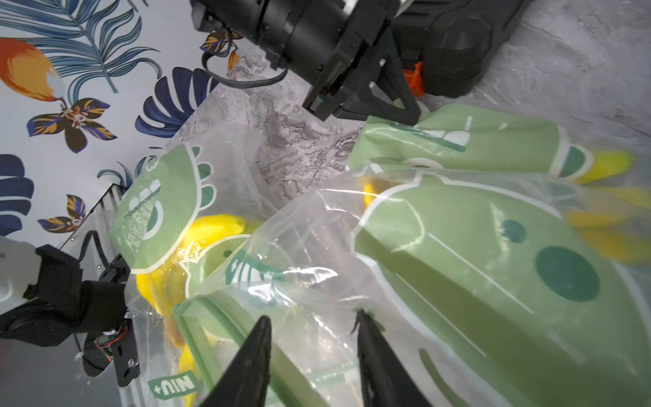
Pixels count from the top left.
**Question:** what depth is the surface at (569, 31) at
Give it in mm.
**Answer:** 264

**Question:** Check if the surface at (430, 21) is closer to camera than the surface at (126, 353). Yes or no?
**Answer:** Yes.

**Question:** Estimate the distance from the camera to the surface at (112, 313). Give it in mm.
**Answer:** 323

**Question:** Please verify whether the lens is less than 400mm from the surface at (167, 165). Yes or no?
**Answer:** Yes.

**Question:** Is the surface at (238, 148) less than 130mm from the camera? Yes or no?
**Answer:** No.

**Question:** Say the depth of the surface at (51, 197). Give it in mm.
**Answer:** 482

